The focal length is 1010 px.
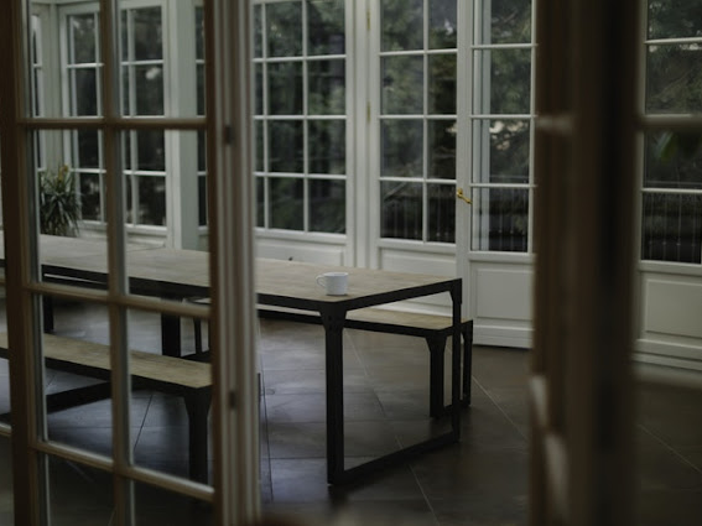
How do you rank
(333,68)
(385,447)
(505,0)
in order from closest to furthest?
(385,447) < (505,0) < (333,68)

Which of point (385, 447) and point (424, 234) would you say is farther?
point (424, 234)

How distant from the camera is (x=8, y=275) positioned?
2.93 metres

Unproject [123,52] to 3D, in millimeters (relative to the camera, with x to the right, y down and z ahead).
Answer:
(-576, -532, 2559)

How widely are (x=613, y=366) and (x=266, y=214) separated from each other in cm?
722

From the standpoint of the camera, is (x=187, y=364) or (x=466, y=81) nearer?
(x=187, y=364)

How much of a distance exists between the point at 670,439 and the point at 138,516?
3.08 metres

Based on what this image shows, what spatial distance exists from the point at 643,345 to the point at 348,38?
10.5 ft

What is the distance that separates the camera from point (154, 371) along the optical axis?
2.92 metres

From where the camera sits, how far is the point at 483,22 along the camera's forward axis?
6819 millimetres

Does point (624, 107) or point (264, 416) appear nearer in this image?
point (624, 107)

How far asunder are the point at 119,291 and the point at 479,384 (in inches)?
145

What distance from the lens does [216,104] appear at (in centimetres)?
232

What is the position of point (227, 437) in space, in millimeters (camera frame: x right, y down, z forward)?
(-292, 412, 2391)

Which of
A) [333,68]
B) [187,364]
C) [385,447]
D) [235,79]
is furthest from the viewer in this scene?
[333,68]

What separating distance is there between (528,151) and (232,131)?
4747 mm

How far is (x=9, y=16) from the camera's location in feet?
9.28

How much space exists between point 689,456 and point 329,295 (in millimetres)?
1813

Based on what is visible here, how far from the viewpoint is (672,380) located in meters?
1.52

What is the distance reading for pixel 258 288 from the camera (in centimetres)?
470

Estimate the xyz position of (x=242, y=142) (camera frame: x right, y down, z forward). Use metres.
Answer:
(-0.25, -0.28, 2.35)

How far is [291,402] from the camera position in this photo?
5.57 m

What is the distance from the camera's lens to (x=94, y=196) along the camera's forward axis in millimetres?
2740
